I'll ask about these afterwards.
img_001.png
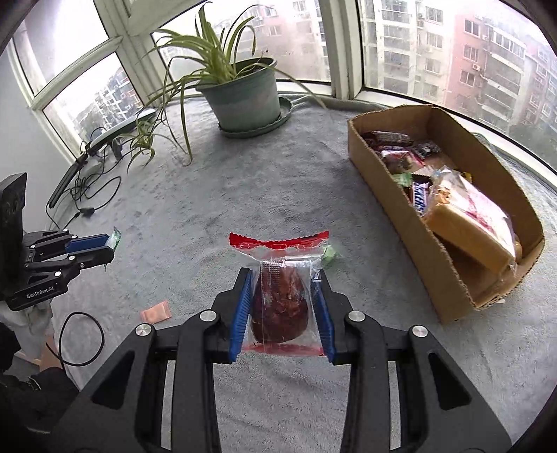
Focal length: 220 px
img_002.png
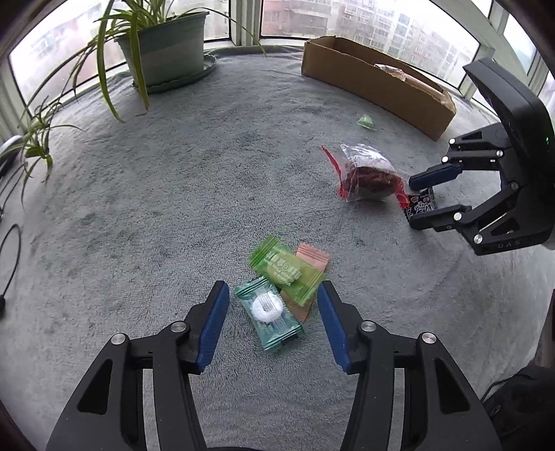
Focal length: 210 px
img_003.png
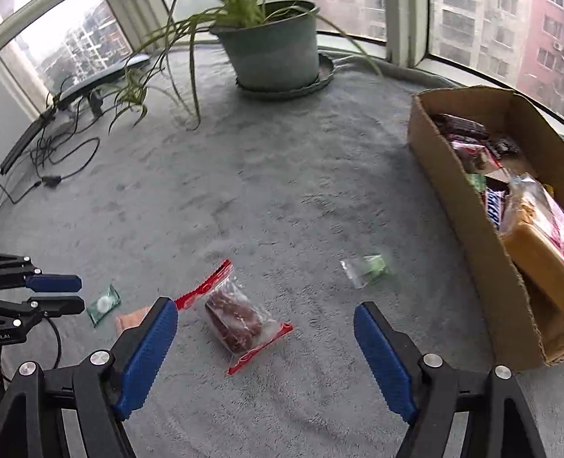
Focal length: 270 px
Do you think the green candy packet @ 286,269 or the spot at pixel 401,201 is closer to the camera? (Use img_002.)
green candy packet @ 286,269
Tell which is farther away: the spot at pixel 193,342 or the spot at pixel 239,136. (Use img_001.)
spot at pixel 239,136
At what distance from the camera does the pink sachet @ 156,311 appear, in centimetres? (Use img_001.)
21.8
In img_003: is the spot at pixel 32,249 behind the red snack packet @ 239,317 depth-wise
Yes.
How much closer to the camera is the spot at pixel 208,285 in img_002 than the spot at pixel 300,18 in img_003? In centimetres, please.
12.2
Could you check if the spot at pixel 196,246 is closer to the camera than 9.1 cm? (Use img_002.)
No.
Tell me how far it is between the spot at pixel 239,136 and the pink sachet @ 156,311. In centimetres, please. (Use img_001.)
31.3
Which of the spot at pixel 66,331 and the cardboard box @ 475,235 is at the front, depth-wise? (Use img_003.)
cardboard box @ 475,235
